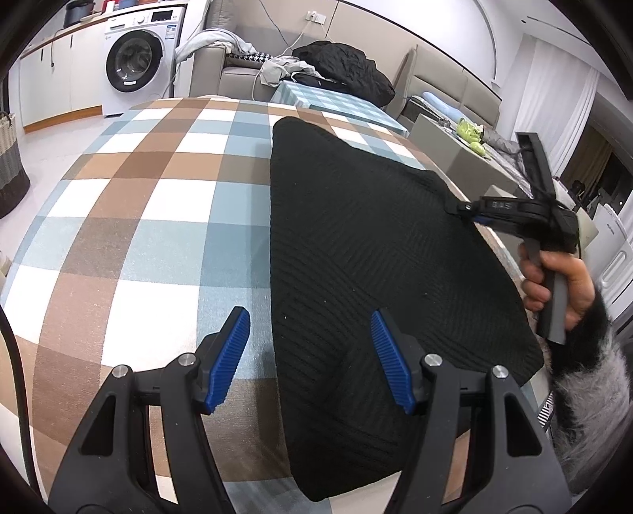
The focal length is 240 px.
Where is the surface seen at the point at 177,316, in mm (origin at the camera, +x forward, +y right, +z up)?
(158, -100, -51)

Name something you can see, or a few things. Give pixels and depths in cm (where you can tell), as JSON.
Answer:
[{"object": "sofa", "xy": [245, 75], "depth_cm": 138.7}, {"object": "black knit", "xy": [376, 257], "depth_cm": 22.4}, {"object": "checked table", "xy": [131, 237], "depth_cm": 18.9}, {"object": "washing machine", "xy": [131, 59]}]

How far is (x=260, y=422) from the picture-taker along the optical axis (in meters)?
0.13

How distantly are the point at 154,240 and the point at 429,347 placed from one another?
266 mm

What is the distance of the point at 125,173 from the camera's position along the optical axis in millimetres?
244

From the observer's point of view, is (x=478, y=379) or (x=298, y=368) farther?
(x=298, y=368)

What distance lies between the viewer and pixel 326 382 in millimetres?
132

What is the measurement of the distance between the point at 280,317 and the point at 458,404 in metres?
0.12

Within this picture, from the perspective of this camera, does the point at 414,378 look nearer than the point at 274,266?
Yes

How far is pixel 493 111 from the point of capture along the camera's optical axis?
2977mm

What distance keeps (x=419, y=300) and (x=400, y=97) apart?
11.430 ft

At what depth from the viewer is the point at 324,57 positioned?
1.54 m

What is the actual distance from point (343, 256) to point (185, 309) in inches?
5.45

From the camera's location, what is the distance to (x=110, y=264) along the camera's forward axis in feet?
0.54

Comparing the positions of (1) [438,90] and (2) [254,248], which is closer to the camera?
(2) [254,248]

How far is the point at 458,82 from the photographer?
258.3 cm

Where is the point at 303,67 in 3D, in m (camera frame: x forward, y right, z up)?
(1.406, -0.052, 1.318)

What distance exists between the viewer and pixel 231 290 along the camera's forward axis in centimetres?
18.8
